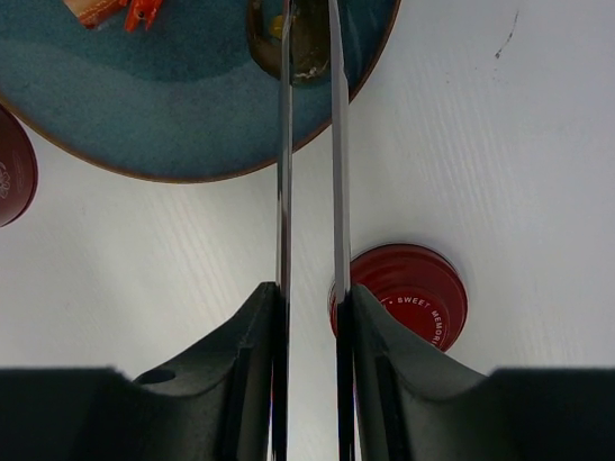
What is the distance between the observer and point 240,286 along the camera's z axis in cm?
27.8

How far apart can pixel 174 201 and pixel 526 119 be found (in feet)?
0.67

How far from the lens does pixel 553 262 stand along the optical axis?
0.27 meters

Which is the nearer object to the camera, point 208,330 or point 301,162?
point 301,162

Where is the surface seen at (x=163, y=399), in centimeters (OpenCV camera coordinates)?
(-1.1, 1.3, 3.5)

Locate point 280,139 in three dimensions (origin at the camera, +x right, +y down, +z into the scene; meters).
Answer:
(-0.013, -0.045, 0.220)

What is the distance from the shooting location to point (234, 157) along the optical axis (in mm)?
224

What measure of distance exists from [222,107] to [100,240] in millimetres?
116

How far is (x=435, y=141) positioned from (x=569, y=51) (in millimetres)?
81

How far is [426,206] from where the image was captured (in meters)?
0.26

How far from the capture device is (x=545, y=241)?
26.4 centimetres

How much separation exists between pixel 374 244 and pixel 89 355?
207 mm

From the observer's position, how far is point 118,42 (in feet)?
0.72

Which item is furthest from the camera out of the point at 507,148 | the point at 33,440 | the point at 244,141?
the point at 507,148

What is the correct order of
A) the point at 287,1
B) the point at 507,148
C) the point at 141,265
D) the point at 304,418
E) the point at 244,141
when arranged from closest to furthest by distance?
the point at 287,1, the point at 244,141, the point at 507,148, the point at 141,265, the point at 304,418

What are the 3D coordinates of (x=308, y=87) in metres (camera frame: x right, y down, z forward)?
(0.001, -0.070, 0.215)

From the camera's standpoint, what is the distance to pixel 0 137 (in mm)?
231

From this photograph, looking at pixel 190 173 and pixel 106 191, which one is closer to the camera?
pixel 190 173

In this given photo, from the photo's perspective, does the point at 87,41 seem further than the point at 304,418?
No

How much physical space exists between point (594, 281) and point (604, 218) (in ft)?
0.14

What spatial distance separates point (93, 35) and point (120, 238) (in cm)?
11.3

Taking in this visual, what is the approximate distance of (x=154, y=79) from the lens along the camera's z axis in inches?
8.88

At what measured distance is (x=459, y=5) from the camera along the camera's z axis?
8.67 inches
